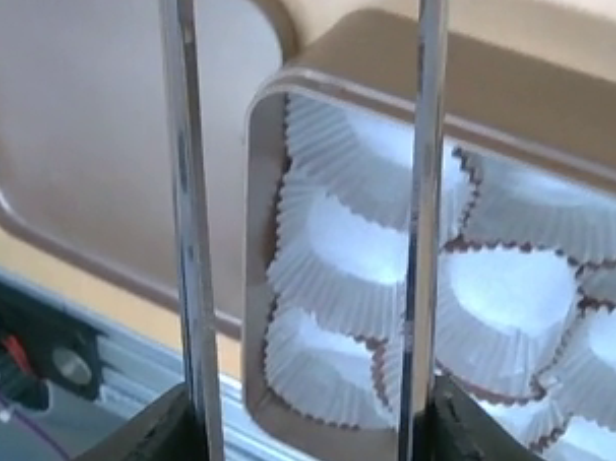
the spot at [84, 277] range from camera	46.8 centimetres
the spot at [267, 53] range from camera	31.3 centimetres
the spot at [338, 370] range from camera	37.5 centimetres
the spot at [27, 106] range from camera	40.3 centimetres
